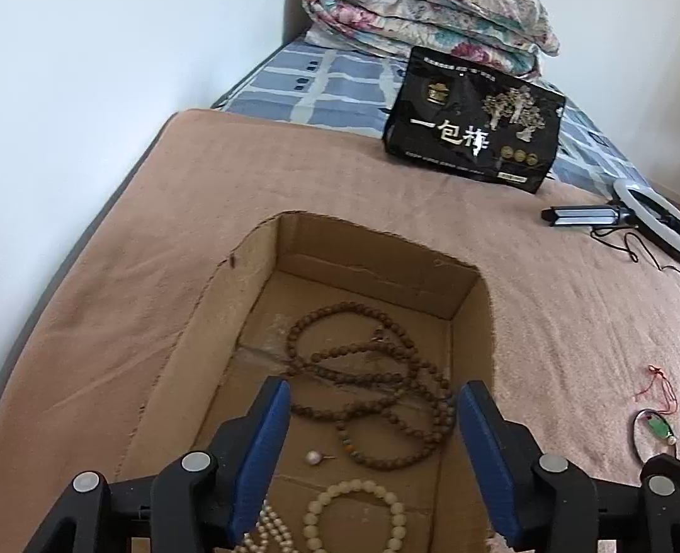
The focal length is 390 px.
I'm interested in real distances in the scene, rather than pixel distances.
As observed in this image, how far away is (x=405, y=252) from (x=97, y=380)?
0.803ft

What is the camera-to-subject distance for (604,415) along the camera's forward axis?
26.4 centimetres

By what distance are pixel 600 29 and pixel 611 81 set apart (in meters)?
0.262

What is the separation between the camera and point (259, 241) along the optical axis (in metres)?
0.274

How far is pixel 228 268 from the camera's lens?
0.245 m

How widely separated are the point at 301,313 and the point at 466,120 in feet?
1.115

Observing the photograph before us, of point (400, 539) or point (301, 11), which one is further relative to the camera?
point (301, 11)

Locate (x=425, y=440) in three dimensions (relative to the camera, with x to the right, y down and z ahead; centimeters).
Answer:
(5.4, 10.6, 23.1)

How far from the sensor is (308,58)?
87.3cm

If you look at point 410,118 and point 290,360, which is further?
point 410,118

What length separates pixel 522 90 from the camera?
17.00 inches

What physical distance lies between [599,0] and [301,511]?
1888 millimetres

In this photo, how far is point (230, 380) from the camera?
0.813ft

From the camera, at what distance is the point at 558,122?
455 millimetres

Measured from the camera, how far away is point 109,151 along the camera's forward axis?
1.154ft

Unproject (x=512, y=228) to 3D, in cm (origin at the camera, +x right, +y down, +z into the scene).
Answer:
(20.9, -6.0, 43.6)

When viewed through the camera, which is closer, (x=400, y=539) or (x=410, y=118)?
(x=400, y=539)

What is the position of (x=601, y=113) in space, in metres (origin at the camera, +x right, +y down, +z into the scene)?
(1.206, -0.781, 1.401)

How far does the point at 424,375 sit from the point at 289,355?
9.6 centimetres

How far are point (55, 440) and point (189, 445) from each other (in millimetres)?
102

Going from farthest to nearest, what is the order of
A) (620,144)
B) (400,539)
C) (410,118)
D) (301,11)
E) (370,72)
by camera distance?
(620,144), (301,11), (370,72), (410,118), (400,539)

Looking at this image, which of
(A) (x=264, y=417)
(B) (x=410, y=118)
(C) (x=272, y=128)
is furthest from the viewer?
(C) (x=272, y=128)

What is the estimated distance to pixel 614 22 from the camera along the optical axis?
108.1 centimetres
